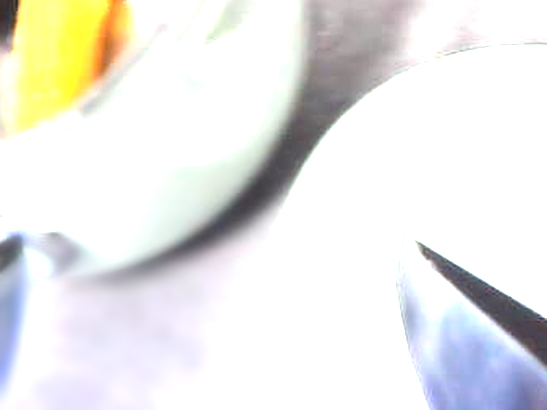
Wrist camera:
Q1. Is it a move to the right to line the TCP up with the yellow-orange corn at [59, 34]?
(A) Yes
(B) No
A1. B

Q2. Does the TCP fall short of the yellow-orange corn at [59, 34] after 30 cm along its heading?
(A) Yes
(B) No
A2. B

